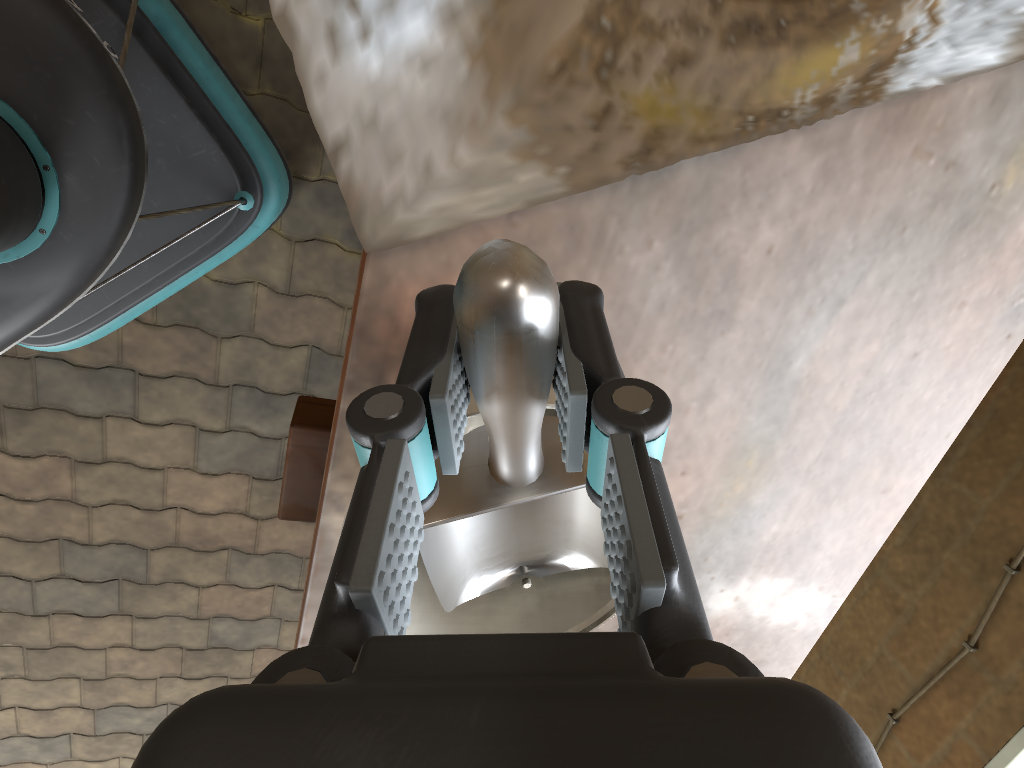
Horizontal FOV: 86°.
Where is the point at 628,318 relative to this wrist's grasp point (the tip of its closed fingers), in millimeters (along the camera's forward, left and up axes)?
(174, -67, 30)

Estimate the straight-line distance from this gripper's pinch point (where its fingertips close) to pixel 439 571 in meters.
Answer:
0.110

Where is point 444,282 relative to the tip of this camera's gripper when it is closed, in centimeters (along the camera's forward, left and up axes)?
(14.2, 3.4, 4.5)

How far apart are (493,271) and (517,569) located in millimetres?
220

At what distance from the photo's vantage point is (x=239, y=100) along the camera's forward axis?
0.823 m

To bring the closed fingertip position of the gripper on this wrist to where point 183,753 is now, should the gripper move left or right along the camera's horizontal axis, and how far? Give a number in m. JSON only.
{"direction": "left", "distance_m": 0.029}

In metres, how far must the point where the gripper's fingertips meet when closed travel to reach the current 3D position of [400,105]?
0.158

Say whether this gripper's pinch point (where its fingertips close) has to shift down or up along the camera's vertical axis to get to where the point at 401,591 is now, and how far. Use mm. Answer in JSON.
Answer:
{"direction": "down", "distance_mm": 41}

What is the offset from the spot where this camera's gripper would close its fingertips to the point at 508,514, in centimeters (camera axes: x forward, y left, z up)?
(10.1, 0.1, -6.4)

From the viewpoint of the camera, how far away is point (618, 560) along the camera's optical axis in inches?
3.56

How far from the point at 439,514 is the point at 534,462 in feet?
0.108

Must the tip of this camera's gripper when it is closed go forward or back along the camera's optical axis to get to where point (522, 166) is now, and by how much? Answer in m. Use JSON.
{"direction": "forward", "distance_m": 0.120}

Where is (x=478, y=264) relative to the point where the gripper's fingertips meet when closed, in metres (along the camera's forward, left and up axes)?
(-0.032, 0.006, 0.016)

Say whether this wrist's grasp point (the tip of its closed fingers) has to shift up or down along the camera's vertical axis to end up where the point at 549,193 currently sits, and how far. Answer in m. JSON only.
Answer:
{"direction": "up", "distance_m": 0.086}

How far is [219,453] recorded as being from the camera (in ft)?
3.782

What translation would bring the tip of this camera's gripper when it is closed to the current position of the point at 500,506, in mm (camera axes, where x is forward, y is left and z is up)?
(30, 3, -45)

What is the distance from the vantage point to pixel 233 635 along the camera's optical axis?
4.522ft

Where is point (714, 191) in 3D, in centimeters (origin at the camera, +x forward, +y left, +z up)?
(28.8, -10.7, 10.2)

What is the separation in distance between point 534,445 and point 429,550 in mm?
64

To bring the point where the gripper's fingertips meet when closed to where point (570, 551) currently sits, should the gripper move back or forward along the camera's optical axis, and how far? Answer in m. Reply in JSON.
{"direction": "forward", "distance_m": 0.134}
